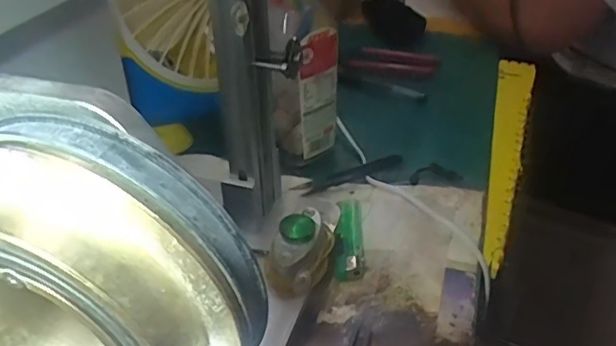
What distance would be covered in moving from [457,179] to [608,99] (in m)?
0.49

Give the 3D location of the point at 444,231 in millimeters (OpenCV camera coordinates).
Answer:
(98, 42, 397)

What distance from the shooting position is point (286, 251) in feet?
1.13

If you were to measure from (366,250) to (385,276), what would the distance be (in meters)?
0.03

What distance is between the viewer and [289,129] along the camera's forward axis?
0.48m

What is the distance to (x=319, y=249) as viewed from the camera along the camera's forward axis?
0.36m

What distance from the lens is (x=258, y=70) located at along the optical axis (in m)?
0.34

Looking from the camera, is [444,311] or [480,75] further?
[480,75]

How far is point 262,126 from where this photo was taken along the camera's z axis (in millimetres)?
369

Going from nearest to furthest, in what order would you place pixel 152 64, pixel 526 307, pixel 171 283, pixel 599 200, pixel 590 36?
pixel 171 283
pixel 152 64
pixel 590 36
pixel 599 200
pixel 526 307

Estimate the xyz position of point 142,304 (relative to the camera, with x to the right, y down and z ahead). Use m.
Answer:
(-0.045, 0.036, 0.149)

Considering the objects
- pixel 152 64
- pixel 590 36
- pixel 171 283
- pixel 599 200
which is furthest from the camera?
pixel 599 200

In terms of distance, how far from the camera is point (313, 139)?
481 mm

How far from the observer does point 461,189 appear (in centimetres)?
43.5

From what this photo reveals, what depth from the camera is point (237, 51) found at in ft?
1.06

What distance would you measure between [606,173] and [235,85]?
0.83 meters

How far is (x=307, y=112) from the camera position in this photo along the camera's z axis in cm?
46.3

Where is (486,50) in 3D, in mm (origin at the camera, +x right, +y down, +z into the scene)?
(230, -158, 711)

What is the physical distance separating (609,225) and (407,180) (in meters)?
0.76

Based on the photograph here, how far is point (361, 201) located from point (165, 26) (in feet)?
0.73

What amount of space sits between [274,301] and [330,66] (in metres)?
0.20

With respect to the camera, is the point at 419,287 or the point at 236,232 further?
the point at 419,287
